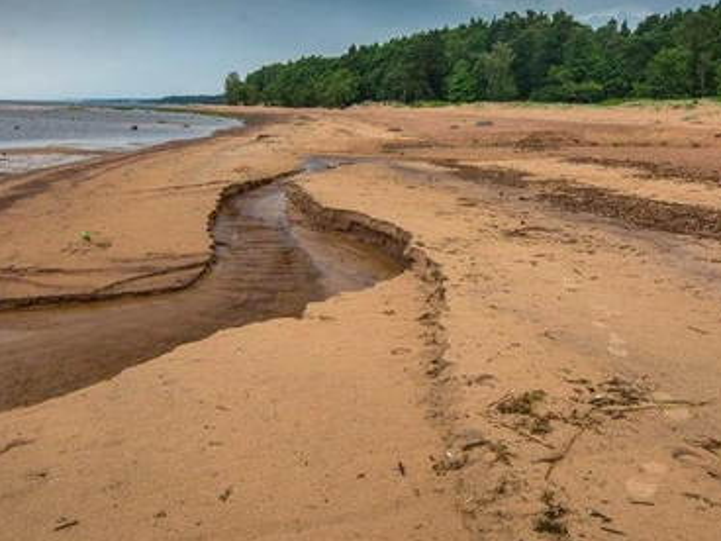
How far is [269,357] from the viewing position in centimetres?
487

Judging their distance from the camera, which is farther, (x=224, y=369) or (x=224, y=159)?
(x=224, y=159)

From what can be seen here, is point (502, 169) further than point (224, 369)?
Yes

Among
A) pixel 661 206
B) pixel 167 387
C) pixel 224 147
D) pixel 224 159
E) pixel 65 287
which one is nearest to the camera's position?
pixel 167 387

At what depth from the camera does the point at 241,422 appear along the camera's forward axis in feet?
12.7

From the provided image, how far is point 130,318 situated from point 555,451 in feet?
14.7

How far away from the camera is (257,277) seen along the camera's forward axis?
785 centimetres

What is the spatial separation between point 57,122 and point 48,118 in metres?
13.2

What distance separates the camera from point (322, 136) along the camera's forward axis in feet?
103

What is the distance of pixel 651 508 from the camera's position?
2.85 m

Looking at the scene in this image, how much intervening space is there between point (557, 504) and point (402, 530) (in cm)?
68

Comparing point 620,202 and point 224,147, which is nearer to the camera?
point 620,202

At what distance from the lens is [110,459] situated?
349 centimetres

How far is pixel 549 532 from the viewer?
2.72m

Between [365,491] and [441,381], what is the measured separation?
4.08 ft

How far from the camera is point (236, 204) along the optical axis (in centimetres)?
1328

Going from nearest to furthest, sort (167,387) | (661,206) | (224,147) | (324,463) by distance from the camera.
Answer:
(324,463) < (167,387) < (661,206) < (224,147)

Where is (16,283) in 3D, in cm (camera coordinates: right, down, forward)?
(-387, 13, 730)

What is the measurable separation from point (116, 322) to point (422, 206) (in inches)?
235

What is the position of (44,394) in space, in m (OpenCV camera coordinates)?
(-2.24, 0.87, 4.64)

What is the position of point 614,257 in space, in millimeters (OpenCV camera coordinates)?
(2794, -152, 7167)

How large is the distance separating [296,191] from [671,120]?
97.3ft

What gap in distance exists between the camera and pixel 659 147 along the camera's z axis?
71.9ft
